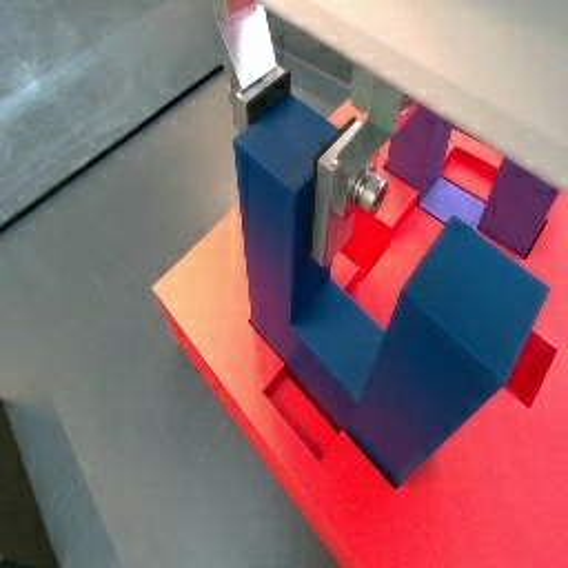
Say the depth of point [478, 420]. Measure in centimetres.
I'd say 16.7 centimetres.
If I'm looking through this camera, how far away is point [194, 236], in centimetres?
Maybe 31.9 centimetres.
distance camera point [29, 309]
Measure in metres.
Its depth is about 0.299 metres.
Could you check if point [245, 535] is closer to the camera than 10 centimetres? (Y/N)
N.
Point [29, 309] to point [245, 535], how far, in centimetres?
Roughly 23.8 centimetres in a straight line.
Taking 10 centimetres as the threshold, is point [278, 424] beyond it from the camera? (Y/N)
Y.
